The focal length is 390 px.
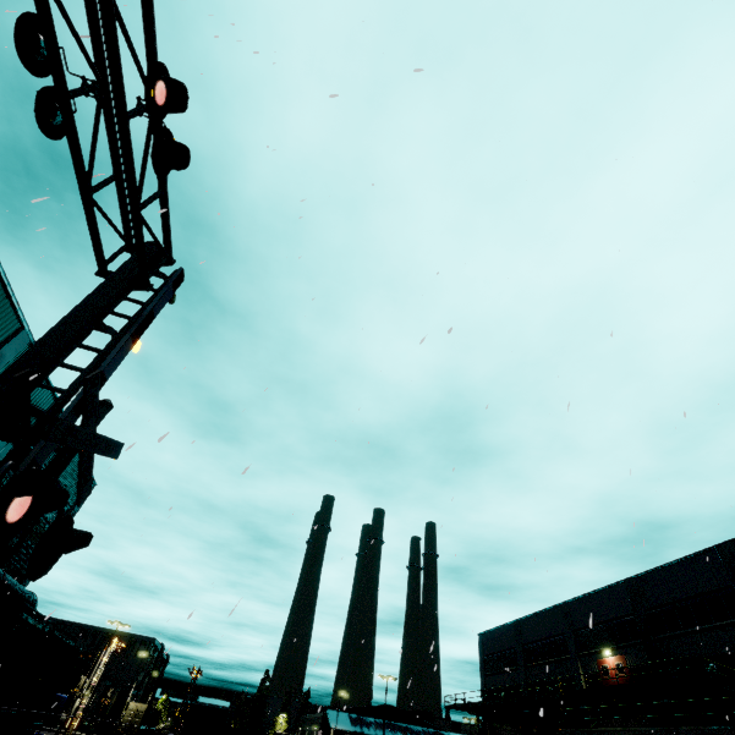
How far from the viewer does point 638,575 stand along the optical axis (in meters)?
29.7

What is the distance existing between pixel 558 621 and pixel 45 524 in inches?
1682

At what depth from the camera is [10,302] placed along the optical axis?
1803 cm

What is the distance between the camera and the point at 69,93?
214 inches

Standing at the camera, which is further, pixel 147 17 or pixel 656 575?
pixel 656 575

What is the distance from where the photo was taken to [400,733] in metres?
68.1

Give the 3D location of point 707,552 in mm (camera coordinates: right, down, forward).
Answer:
(22690, 12376, 25652)

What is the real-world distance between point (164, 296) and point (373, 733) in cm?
8764

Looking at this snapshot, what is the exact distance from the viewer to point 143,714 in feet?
193

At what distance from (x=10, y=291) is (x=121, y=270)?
604 inches

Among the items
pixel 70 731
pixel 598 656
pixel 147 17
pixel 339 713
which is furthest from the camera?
pixel 339 713

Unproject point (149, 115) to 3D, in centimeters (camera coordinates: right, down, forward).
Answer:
(-327, -378, 600)

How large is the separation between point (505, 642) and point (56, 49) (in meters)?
54.1

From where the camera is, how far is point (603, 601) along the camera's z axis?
3206 centimetres

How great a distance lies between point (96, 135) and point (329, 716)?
90135 millimetres

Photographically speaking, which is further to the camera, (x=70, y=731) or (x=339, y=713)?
(x=339, y=713)

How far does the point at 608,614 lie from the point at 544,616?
825 cm

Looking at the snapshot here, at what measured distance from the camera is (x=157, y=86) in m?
5.38

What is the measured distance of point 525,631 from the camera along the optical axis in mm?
39819

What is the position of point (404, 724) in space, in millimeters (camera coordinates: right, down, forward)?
(6892, 67051, 71759)

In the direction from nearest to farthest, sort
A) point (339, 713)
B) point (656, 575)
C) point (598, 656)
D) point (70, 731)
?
point (656, 575), point (598, 656), point (70, 731), point (339, 713)

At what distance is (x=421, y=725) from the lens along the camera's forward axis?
72.5 meters
